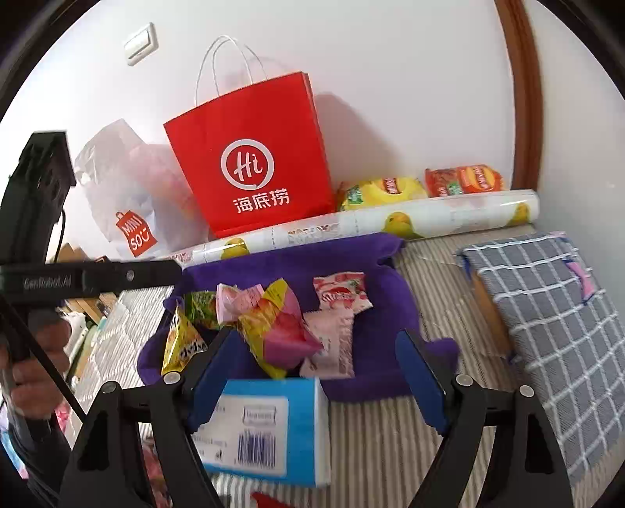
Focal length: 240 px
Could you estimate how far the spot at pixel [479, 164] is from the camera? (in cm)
41.9 cm
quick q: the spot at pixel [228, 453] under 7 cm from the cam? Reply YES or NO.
NO
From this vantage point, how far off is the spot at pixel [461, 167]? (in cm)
39.2 cm
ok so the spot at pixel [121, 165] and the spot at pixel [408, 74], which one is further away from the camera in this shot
the spot at pixel [408, 74]
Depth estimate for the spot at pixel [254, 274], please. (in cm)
35.8 cm
